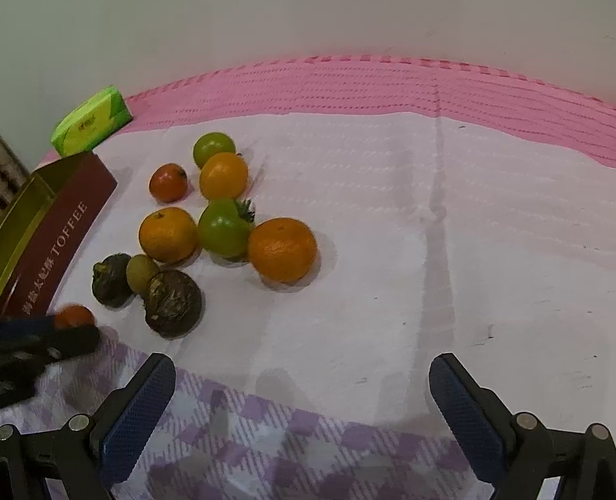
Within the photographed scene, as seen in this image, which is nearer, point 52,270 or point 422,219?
point 422,219

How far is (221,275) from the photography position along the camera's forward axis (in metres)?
0.186

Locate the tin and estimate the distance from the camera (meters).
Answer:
[53, 247], 0.211 meters

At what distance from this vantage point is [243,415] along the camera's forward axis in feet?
0.435

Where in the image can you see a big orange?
(282,250)

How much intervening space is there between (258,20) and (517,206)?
387mm

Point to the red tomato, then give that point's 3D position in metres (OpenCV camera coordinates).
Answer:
(76, 316), at (-0.139, 0.038, 0.145)

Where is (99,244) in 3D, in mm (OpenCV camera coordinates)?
(-187, -7, 233)

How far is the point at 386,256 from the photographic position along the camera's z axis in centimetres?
17.2

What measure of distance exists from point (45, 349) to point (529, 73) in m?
0.532

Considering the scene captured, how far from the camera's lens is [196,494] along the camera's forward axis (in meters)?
0.109

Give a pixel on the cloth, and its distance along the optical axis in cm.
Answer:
(455, 252), 16.4 cm

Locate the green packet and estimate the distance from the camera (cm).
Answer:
[91,125], 35.6 cm

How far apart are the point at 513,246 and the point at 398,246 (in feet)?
0.243

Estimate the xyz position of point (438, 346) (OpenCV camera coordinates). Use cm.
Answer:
(6.4, 4.6, 13.6)

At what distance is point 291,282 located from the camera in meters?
0.174

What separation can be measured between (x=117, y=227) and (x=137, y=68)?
387 millimetres

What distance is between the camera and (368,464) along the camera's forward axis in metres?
0.110

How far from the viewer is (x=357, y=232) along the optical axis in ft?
0.608

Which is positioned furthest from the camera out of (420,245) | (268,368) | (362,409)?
(420,245)

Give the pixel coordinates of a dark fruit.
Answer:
(173, 296)

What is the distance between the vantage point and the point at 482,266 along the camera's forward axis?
15.5cm

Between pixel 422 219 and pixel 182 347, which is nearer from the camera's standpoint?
pixel 182 347
